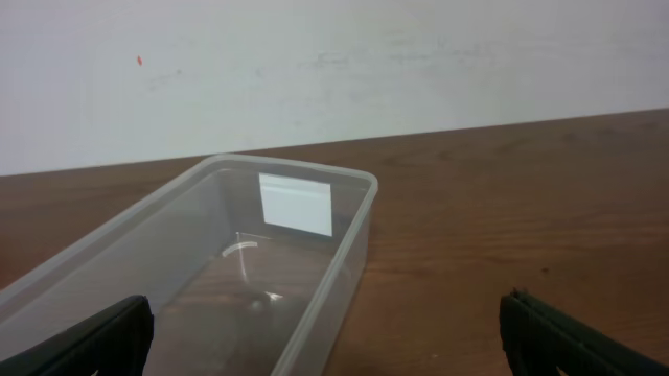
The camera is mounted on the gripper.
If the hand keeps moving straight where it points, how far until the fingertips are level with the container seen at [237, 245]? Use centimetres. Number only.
24.4
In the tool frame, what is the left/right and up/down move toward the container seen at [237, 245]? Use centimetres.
left: 11.2, down: 15.4
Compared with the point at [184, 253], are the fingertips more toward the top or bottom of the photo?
bottom
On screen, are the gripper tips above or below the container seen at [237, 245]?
below
